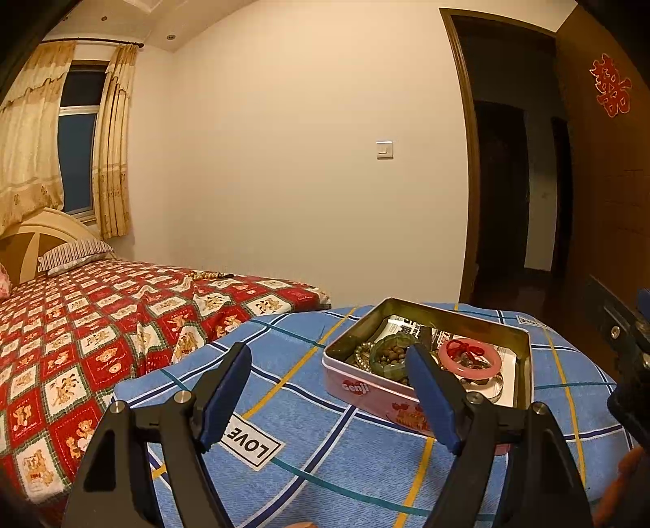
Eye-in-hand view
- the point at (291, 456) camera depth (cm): 16.1
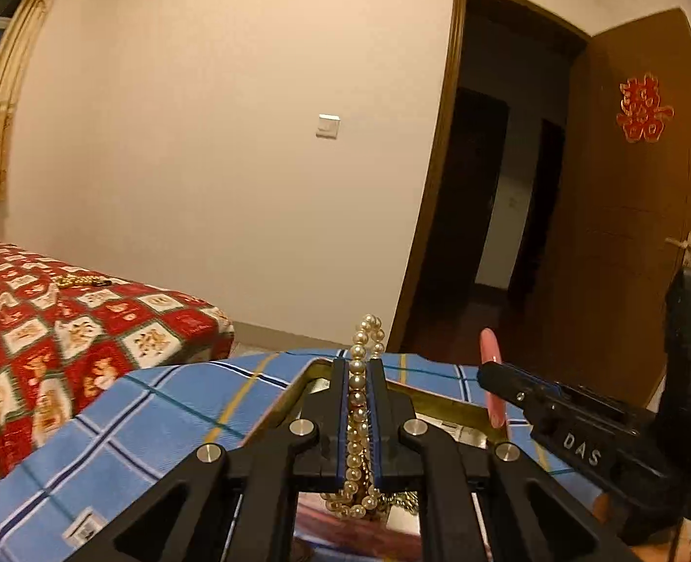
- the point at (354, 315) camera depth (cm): 137.7
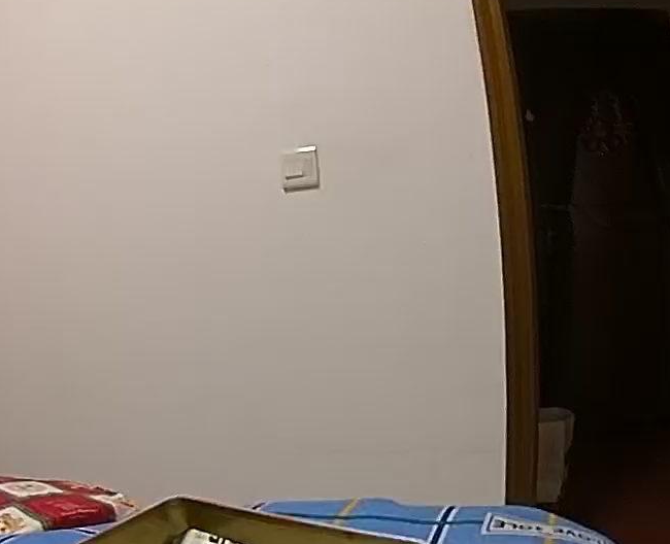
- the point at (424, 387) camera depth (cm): 139.1
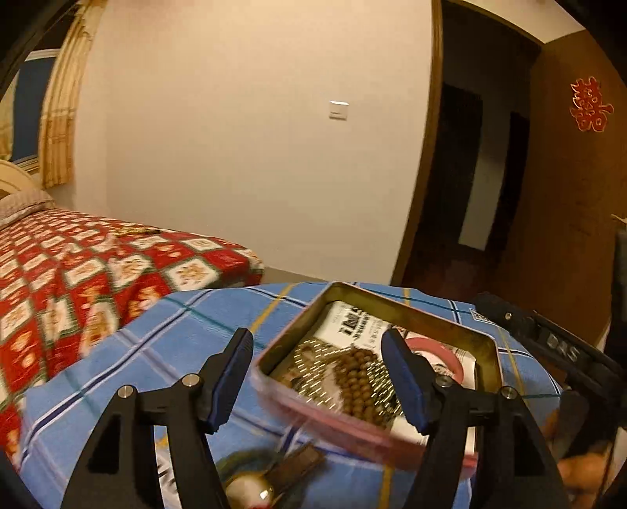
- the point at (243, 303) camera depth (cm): 26.7
